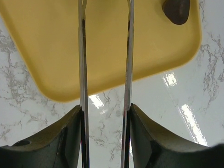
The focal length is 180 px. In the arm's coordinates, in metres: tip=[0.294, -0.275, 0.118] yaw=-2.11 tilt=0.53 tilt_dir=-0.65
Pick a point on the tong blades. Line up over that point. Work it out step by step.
Tong blades: pixel (82, 67)
Going straight down, the gripper lands at: (101, 74)
Offset right in the image ≈ -0.024 m
Offset up in the image ≈ 0.011 m
Image right, in the arm's axes = (cos(yaw), sin(yaw)) = (cos(-2.11), sin(-2.11)) = (-0.513, -0.858)
Image up, in the arm's axes = (-sin(yaw), cos(yaw)) = (0.858, -0.513)
Move = offset right * image right + offset up * image up = -0.024 * (-0.513, -0.858) + 0.011 * (0.858, -0.513) = (0.022, 0.015) m
New position = tip + move = (0.294, -0.275) + (0.022, 0.015) = (0.316, -0.260) m
Distance to move = sqrt(0.022^2 + 0.015^2) = 0.027 m
Lined up already (within 0.02 m)? 0.027 >= 0.02, so no
